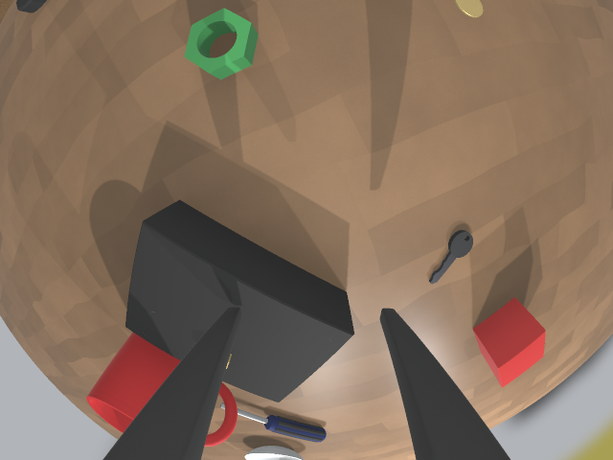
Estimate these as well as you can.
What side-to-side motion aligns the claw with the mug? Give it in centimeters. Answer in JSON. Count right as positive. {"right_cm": -10.5}
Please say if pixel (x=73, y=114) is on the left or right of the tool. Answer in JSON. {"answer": "left"}
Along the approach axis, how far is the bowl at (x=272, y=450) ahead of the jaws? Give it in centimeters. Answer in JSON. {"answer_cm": 2.5}
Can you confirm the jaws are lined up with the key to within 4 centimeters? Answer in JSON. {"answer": false}
